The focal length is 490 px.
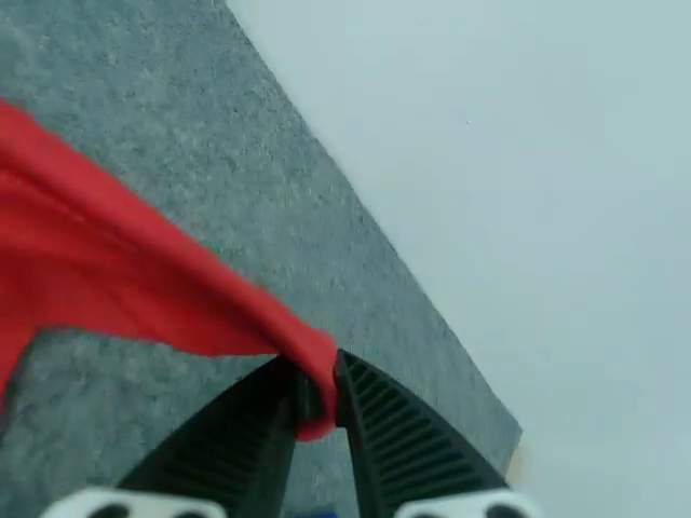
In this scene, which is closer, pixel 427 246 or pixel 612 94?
pixel 612 94

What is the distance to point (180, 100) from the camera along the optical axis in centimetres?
34.9

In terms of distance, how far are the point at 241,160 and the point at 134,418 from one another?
0.649 ft

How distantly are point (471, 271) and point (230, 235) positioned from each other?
9.83 inches

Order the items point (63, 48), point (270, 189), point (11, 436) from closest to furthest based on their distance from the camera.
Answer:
point (11, 436) < point (63, 48) < point (270, 189)

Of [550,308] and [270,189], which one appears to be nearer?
[270,189]

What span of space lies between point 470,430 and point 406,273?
0.20 metres

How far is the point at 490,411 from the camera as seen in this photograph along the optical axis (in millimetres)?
598

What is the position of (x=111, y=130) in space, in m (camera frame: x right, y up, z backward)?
(-0.155, 0.082, -0.309)

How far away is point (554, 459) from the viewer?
62.7cm

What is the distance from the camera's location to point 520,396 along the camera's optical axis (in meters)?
0.59

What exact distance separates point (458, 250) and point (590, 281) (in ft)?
0.40

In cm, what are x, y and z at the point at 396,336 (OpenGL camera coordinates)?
(4.1, -7.7, -48.8)

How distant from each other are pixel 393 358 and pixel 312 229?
0.15 m

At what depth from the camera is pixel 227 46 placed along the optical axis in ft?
1.27

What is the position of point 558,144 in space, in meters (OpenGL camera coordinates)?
(0.157, 0.090, -0.379)

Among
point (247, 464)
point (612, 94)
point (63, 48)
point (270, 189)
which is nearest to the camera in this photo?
point (247, 464)

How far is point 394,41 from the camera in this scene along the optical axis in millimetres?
376

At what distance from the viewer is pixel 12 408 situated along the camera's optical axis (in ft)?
0.80

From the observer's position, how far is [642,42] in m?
0.32

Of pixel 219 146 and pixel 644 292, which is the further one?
pixel 644 292

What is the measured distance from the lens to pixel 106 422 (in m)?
0.28
